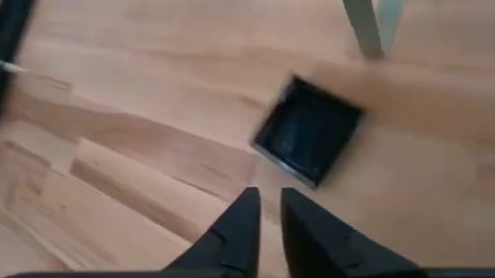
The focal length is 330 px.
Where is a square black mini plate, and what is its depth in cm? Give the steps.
Position in the image: (302, 139)
Opposite edges: (284, 168), (330, 95)
Size in pixels = √((330 − 284)² + (168 − 95)²) = 86 px
True size ≈ 6.1 cm
Distance from the camera = focal length × true size / size in pixels = 330 × 6.1 / 86 = 23.4 cm
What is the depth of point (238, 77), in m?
0.281
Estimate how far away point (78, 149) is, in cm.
37.3
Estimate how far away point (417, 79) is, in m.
0.211
